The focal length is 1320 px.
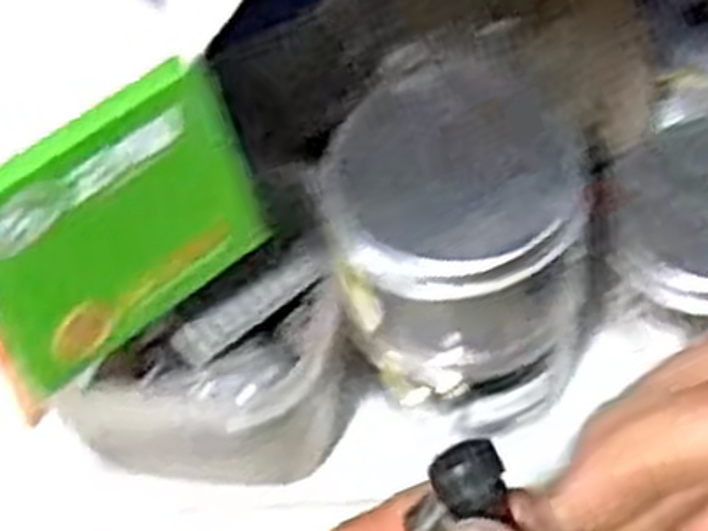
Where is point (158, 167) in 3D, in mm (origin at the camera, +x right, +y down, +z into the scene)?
(-60, -31, 413)

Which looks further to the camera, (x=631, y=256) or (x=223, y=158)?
(x=631, y=256)

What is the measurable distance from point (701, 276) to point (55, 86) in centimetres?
23.3

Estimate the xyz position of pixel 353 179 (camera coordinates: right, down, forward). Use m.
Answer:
(0.000, -0.028, 0.429)

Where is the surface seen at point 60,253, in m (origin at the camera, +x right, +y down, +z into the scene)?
(-0.088, -0.004, 0.410)

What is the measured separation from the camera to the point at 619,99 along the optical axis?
55.6cm

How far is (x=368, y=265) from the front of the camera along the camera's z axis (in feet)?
1.374

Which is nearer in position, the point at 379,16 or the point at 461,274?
the point at 461,274

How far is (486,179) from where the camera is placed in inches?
16.57

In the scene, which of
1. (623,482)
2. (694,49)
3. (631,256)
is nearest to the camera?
(623,482)

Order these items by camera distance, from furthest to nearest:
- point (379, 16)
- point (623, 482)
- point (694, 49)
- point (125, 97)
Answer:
point (694, 49) > point (379, 16) > point (125, 97) > point (623, 482)

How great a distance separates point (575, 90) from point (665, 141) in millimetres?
51

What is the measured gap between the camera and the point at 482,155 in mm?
425

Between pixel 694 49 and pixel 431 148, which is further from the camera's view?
pixel 694 49

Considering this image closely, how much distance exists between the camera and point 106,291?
426 millimetres

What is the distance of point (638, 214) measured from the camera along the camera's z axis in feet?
1.567

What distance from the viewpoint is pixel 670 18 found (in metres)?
0.636

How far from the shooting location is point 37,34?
39.2cm

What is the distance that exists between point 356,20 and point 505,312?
143 millimetres

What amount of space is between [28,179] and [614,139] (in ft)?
0.866

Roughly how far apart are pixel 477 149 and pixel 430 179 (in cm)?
1.9

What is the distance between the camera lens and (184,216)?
0.426 metres

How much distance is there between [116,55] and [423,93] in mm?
105
